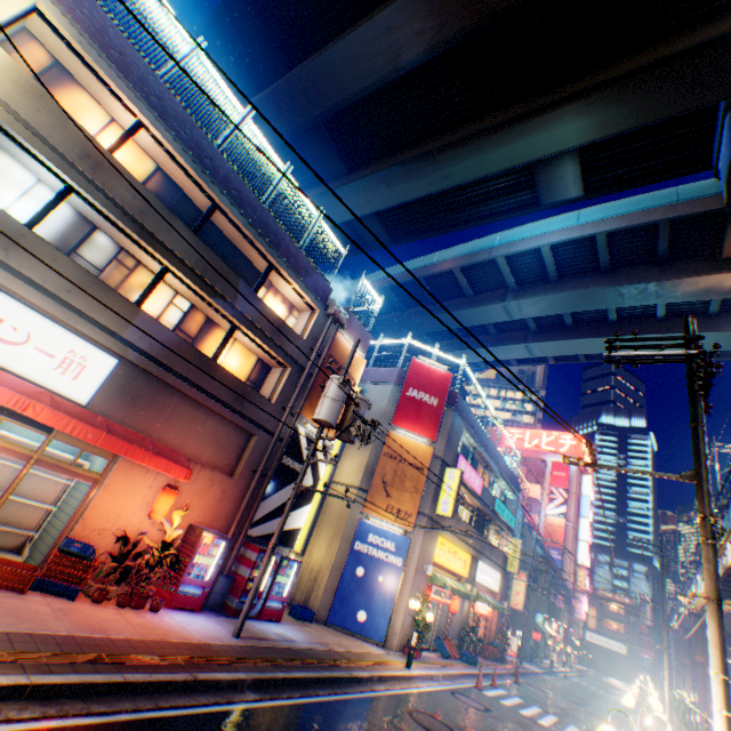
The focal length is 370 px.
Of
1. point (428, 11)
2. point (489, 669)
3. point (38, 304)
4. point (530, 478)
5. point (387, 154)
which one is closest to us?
point (38, 304)

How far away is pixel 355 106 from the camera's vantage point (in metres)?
22.4

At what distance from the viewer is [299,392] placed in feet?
47.9

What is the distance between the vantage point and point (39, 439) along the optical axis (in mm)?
10055

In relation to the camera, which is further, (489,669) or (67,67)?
(489,669)

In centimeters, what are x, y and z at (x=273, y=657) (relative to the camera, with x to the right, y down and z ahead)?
(-236, 749, 938)

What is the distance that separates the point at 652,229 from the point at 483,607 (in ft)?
87.2

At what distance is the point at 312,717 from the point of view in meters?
7.55

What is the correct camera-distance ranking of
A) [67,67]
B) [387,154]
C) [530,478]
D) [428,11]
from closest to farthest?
[67,67]
[428,11]
[387,154]
[530,478]

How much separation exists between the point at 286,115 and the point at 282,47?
10.7 ft

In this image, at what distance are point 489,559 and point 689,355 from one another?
73.4 feet

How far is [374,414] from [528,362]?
913 inches

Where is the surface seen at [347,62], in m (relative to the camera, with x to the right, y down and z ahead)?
(-0.92, -15.82, 19.06)

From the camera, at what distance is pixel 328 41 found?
20.0m

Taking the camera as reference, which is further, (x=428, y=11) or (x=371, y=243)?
(x=371, y=243)

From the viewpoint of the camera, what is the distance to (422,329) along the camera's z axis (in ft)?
115

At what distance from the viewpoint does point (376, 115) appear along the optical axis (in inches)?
884

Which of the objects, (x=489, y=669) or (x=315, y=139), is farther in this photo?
(x=315, y=139)

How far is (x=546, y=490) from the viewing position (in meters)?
60.5

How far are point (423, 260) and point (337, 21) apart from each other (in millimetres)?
17071

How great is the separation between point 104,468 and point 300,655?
7.55m

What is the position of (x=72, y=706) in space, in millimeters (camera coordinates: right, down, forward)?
(-4136, 4813, 5160)

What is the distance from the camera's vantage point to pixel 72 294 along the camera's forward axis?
907 cm
